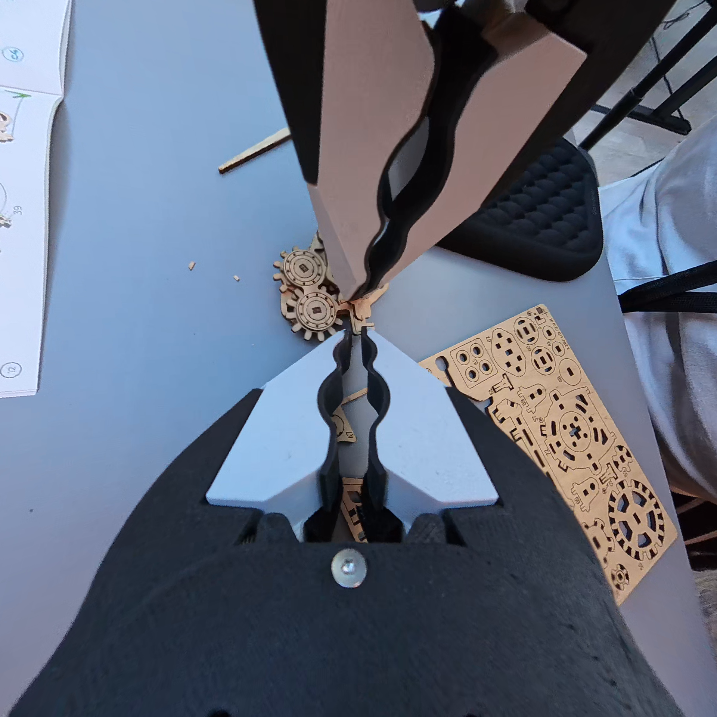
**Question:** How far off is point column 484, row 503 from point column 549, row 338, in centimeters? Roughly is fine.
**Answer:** 17 cm

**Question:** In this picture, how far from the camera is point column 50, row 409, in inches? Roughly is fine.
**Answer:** 5 in

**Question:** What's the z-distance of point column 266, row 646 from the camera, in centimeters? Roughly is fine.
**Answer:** 4 cm

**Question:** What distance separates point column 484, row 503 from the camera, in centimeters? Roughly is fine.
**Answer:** 6 cm

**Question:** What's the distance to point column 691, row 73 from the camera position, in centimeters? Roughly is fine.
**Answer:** 200 cm

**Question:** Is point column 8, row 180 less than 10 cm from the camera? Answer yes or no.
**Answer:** No

